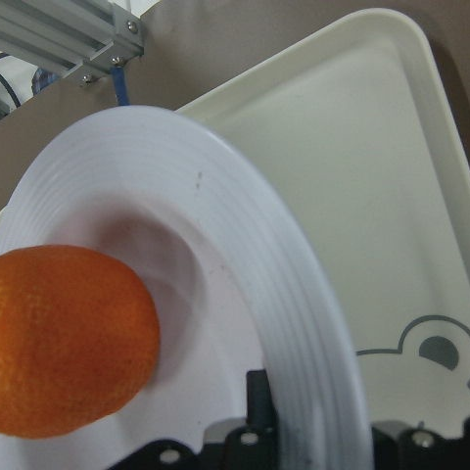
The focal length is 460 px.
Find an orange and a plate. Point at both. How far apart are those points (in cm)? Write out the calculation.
Orange: pixel (52, 347), depth: about 17.9 cm
Plate: pixel (137, 185), depth: about 17.2 cm
Gap across the image: about 7.2 cm
Depth gap = 17.9 - 17.2 = 0.7 cm
Distance = sqrt(gap across the image^2 + depth gap^2) = sqrt(7.2^2 + 0.7^2) = 7.2 cm
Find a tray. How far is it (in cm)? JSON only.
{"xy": [342, 117], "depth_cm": 24.2}
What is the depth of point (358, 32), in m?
0.236
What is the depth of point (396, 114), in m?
0.226
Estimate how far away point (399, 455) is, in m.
0.104
